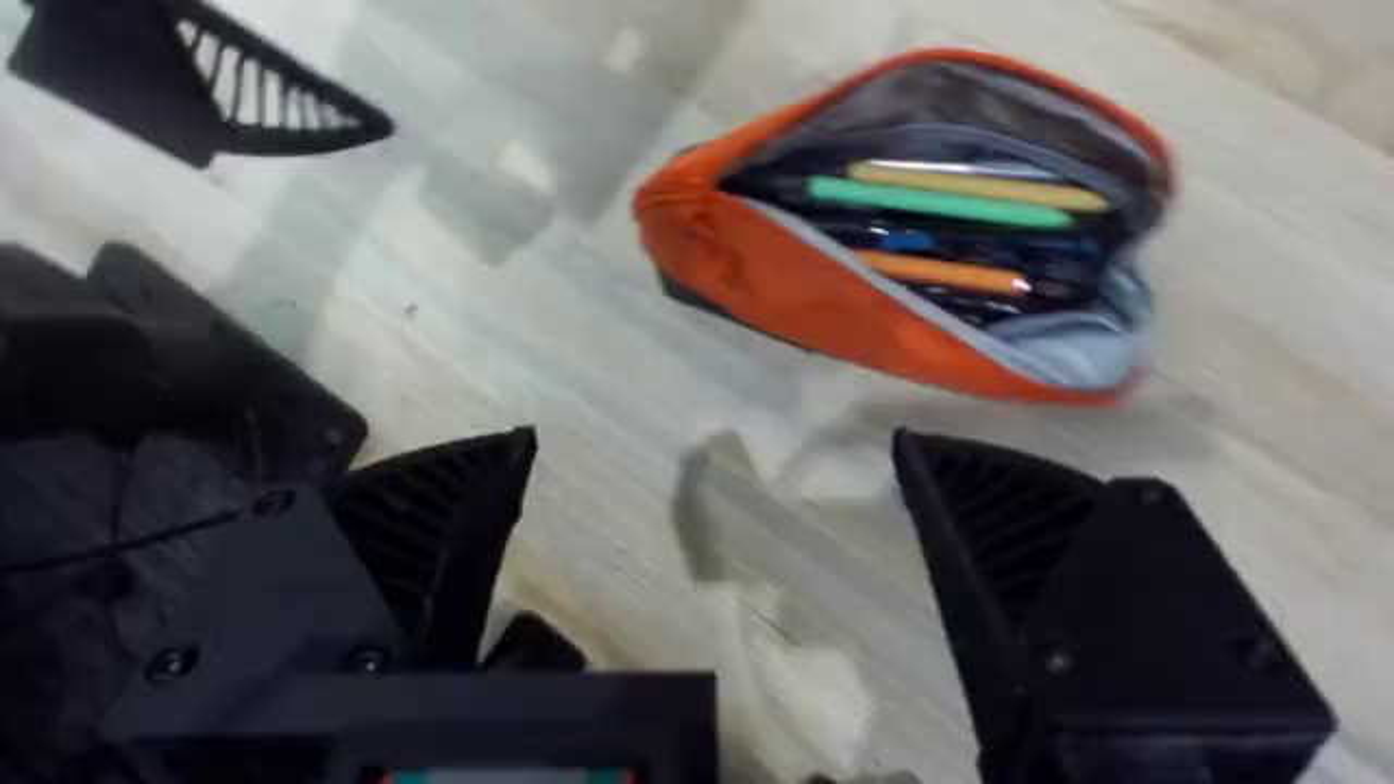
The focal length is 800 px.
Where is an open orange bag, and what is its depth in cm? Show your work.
Pixel: (915, 218)
Endpoints: (659, 170), (1136, 249)
Span in pixels = √((1136 - 659)² + (249 - 170)²) = 483 px
Actual span ≈ 20.4 cm
Depth = focal length × actual span / span in pixels = 800 × 20.4 / 483 = 33.8 cm
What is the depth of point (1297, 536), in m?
0.355
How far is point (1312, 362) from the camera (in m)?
0.354
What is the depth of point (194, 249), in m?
0.469
